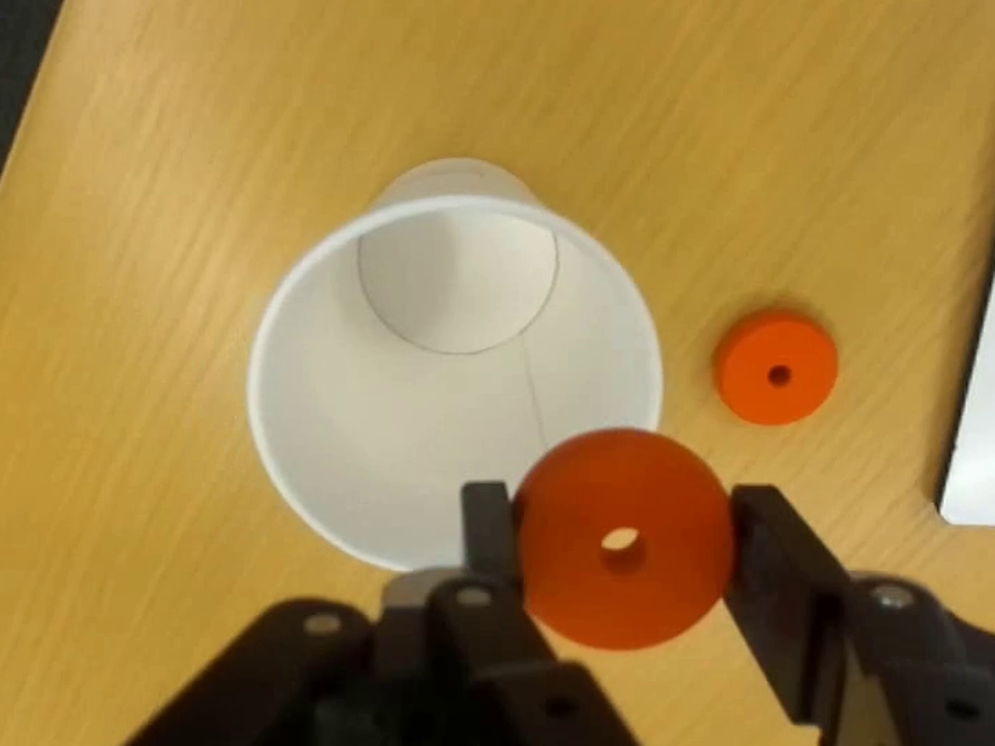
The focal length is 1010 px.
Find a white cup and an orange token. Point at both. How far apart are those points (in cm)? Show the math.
White cup: at (456, 333), depth ≈ 31.9 cm
Orange token: at (622, 503), depth ≈ 15.5 cm
Gap in the image plane ≈ 4.5 cm
Depth gap = 31.9 − 15.5 = 16.4 cm
Straight-line distance = √(gap in the image plane² + depth gap²) = √(4.5² + 16.4²) = 17.0 cm
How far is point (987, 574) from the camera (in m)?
0.354
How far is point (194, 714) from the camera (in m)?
0.102
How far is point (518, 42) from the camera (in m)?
0.285
